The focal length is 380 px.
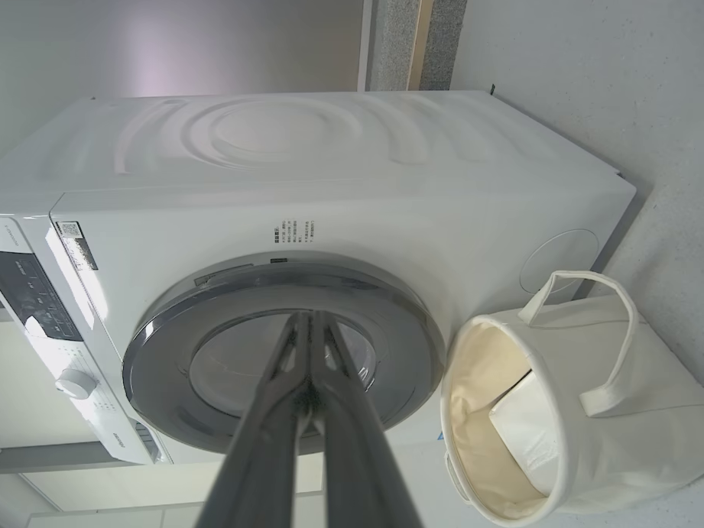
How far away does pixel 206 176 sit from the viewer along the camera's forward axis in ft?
1.475

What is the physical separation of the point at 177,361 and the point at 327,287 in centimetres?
26.1

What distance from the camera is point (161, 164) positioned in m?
0.466

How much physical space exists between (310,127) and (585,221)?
1.340 feet

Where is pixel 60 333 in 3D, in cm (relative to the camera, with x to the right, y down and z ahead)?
(-40.8, 9.8, 48.2)

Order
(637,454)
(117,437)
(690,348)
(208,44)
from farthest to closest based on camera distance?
(208,44) > (117,437) > (690,348) > (637,454)

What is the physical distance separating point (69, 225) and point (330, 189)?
296mm

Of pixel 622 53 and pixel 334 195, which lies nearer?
pixel 334 195

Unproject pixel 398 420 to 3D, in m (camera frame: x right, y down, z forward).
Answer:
(0.082, 0.282, 0.688)

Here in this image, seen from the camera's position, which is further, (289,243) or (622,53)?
(622,53)

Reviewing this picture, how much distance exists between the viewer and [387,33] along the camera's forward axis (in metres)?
1.054

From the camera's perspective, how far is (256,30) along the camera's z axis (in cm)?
110.1

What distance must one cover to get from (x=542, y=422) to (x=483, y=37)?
780 mm

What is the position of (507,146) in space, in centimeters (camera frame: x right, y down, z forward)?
(22.8, -17.5, 58.5)

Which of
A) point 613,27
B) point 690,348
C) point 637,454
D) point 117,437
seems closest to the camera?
point 637,454

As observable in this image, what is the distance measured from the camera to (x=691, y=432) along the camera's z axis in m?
0.409

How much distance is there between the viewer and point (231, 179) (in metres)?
0.449

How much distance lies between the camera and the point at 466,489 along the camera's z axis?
22.25 inches

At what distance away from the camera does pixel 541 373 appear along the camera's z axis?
1.361 feet

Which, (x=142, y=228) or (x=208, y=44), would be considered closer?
(x=142, y=228)

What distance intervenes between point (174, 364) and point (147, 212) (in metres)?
0.242

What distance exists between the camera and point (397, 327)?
20.63 inches

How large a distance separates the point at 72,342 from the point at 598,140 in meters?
0.823
